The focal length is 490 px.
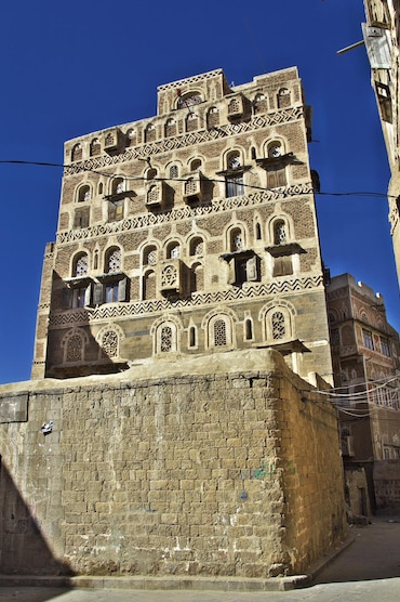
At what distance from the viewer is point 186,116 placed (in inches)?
956

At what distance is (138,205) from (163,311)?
19.2 ft

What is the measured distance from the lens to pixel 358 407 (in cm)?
2872

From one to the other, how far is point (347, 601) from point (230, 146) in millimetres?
19318

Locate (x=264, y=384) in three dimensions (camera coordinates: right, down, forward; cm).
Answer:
(125, 162, 940)

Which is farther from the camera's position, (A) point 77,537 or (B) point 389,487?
(B) point 389,487

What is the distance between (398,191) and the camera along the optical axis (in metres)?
10.8

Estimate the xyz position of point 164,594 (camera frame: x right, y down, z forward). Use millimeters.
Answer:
(-610, 5089, 8327)

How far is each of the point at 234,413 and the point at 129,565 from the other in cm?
353

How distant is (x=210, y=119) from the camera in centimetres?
2379

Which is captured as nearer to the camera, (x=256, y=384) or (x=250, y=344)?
(x=256, y=384)

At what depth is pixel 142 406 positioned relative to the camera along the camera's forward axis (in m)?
10.1

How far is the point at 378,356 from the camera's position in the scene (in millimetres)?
31522

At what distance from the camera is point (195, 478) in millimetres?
9284

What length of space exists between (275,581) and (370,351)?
961 inches

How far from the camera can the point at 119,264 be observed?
22.7m

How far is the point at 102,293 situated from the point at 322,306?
32.5ft

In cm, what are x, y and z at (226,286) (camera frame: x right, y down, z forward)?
(110, -61, 2031)

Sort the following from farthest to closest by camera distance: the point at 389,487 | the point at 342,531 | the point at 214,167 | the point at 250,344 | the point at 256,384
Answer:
the point at 389,487
the point at 214,167
the point at 250,344
the point at 342,531
the point at 256,384

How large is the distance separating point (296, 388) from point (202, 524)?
3527 millimetres

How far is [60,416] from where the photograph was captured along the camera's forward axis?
1071cm

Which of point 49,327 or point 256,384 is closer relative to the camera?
point 256,384

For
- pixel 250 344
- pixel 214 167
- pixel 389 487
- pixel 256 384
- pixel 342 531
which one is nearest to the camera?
pixel 256 384
